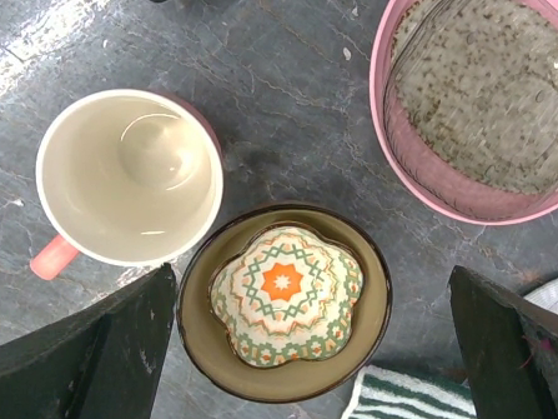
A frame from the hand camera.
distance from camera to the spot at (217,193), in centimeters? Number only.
23.3
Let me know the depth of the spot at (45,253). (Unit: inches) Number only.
9.6
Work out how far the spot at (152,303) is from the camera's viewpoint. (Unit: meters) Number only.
0.131
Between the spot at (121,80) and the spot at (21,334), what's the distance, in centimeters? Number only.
18.8
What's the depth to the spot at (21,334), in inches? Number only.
13.7
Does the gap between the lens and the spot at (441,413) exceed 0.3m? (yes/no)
yes
